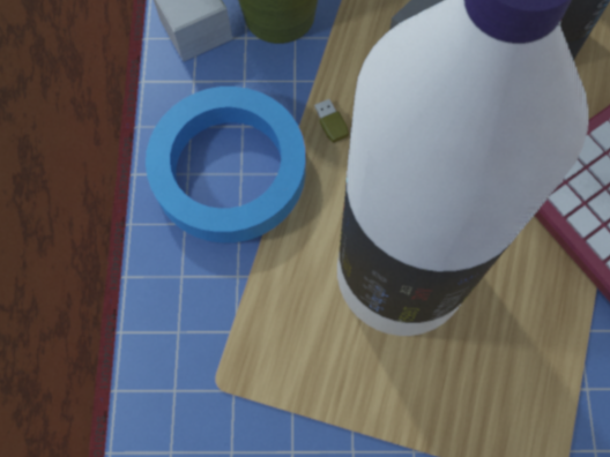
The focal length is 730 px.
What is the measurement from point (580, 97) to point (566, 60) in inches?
1.04

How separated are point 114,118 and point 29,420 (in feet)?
2.231

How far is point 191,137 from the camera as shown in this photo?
0.529m

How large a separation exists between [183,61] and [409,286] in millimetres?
281

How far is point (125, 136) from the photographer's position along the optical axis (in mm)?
1565

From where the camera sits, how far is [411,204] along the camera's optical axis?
274mm

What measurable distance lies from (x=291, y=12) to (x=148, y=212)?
0.174 metres

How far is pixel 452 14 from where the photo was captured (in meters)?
0.229

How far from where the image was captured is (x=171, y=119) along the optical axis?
509 millimetres

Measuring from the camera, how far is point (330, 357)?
47.7cm

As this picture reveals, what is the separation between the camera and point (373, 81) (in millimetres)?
267

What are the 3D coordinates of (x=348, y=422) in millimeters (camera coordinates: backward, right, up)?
(-464, 27, -122)

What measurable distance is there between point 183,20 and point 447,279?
0.286 m

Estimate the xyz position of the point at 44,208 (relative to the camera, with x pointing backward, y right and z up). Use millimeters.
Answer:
(-1128, -399, 31)

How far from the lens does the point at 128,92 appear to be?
5.250 feet

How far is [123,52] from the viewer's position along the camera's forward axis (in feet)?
5.213

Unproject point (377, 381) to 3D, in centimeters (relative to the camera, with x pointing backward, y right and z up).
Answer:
(-47.2, 4.6, -9.8)
